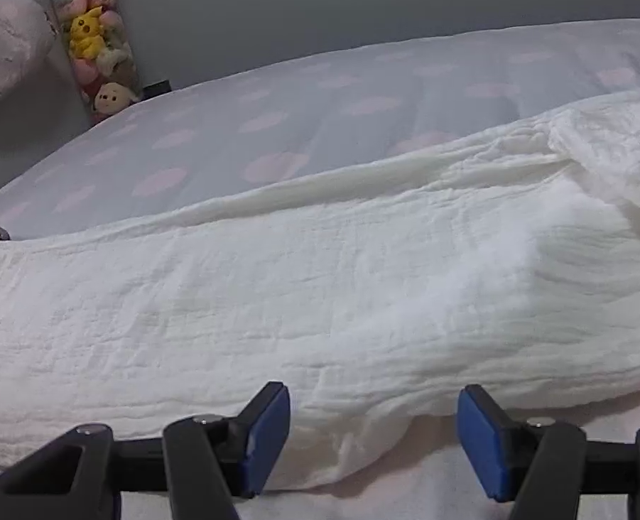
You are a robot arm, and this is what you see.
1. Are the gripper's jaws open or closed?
Open
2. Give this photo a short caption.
Robot gripper over a rumpled bed
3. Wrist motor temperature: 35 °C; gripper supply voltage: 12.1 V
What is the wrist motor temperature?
The wrist motor temperature is 35 °C.
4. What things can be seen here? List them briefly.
White cloth, polka-dot bedding, plush toys, grey wall, black and blue gripper
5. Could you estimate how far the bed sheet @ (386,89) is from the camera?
70.3 cm
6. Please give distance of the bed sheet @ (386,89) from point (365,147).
22.8 cm
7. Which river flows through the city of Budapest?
The Danube
